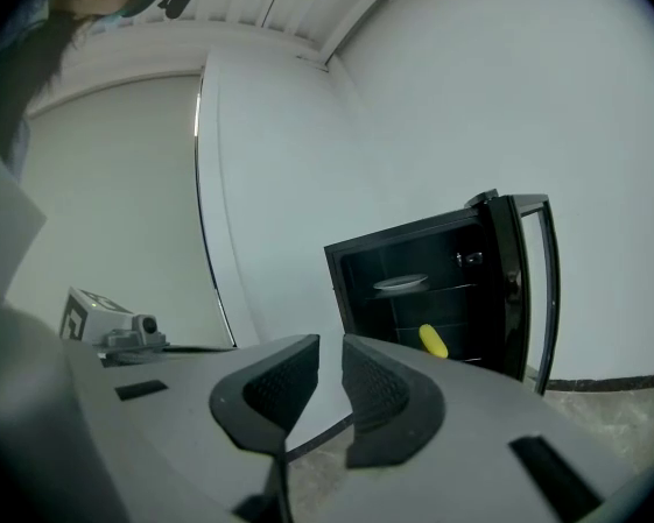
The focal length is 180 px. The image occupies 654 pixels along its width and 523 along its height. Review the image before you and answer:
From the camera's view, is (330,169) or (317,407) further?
(330,169)

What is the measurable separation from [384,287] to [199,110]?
3.949 ft

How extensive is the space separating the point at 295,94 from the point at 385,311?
55.82 inches

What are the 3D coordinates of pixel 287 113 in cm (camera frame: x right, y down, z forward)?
(-25.3, -89.9, 86.4)

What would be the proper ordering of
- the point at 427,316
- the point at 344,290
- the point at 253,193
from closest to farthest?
the point at 344,290 → the point at 427,316 → the point at 253,193

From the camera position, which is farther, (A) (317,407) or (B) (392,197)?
(B) (392,197)

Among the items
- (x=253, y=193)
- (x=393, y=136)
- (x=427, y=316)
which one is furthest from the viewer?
(x=393, y=136)

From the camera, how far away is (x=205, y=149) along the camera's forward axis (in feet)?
2.10

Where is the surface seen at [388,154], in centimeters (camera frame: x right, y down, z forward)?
(38.6, -67.4, 95.7)

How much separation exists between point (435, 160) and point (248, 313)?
1.19 metres

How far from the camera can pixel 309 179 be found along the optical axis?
0.89 m

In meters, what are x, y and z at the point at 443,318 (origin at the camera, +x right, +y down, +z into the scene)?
(0.436, 0.221, 0.576)

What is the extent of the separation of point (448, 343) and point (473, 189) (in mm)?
726

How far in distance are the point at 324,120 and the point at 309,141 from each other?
0.886ft

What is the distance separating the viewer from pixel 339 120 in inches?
41.72

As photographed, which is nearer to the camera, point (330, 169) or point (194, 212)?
point (194, 212)

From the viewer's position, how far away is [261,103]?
78.6 centimetres

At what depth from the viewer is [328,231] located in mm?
921

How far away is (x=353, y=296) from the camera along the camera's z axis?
1.487 ft

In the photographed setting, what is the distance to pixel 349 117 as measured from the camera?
1.08m

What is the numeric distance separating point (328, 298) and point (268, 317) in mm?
303

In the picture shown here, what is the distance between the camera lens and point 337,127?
104.1 cm

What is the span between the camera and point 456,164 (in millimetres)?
693
